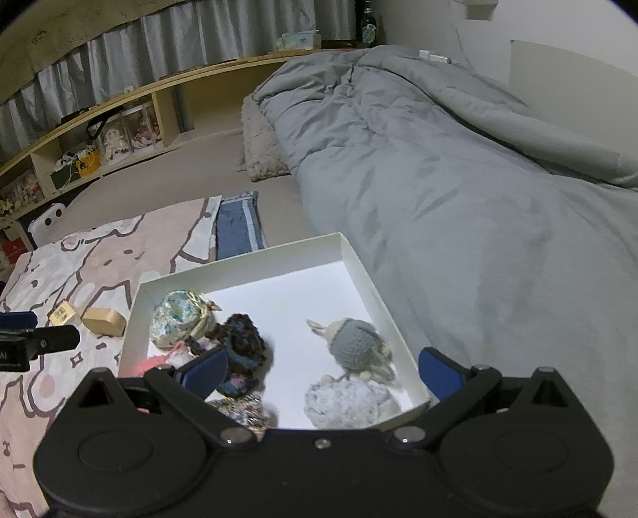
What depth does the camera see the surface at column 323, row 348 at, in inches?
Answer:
About 13.2 in from the camera.
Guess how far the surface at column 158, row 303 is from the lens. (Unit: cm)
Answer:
40.1 cm.
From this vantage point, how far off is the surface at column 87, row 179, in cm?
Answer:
About 94.2 cm.
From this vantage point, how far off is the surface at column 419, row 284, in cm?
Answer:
It's about 27.5 cm away.
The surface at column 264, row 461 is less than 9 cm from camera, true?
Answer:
Yes.
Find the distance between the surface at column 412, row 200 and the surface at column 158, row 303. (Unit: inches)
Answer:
~15.3 in
